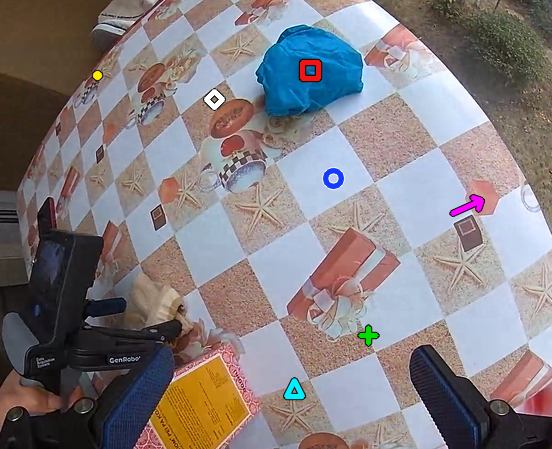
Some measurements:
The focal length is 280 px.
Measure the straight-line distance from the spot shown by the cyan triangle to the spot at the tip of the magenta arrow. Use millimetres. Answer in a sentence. Measured point to point, the spot shown by the cyan triangle and the spot at the tip of the magenta arrow are 239mm apart.
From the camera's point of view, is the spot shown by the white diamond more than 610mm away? nope
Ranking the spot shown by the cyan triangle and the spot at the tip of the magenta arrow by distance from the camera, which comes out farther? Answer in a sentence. Given the spot shown by the cyan triangle and the spot at the tip of the magenta arrow, the farther one from the lens is the spot shown by the cyan triangle.
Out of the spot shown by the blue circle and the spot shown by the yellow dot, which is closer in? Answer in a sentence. Of the spot shown by the blue circle and the spot shown by the yellow dot, the camera is closer to the spot shown by the blue circle.
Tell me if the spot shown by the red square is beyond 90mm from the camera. yep
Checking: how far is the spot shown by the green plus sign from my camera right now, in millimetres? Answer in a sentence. The spot shown by the green plus sign is at a depth of 218mm.
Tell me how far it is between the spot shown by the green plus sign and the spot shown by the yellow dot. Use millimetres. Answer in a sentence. The spot shown by the yellow dot lies at a distance from the spot shown by the green plus sign of about 578mm.
